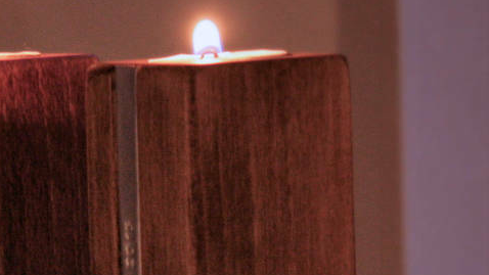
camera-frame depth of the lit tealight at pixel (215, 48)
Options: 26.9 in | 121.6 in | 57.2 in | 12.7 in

26.9 in

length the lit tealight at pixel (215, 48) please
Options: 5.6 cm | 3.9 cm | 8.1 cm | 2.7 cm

3.9 cm

